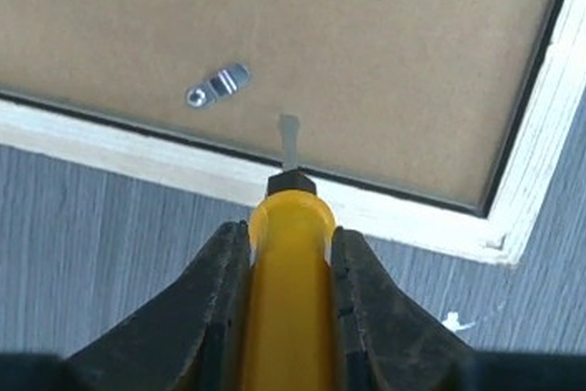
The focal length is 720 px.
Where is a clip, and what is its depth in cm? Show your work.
Location: (220, 84)
Edge pixels: (188, 106), (247, 68)
Size in pixels = √((247 − 188)² + (106 − 68)²) = 70 px
Real size ≈ 2.4 cm
Depth = focal length × real size ÷ size in pixels = 720 × 2.4 ÷ 70 = 24.7 cm
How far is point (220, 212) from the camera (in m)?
0.256
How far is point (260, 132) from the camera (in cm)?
24.0
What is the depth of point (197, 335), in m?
0.088
